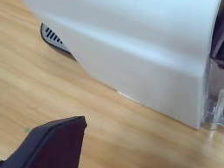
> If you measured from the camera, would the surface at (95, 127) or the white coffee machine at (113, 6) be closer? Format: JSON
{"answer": "white coffee machine at (113, 6)"}
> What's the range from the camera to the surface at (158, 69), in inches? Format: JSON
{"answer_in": 9.0}
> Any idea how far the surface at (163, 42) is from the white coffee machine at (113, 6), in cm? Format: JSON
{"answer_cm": 4.2}
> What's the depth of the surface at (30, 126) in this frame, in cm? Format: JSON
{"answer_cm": 38.2}
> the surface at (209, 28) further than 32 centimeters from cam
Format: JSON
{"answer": false}
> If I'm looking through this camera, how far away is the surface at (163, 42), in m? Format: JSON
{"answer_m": 0.192}
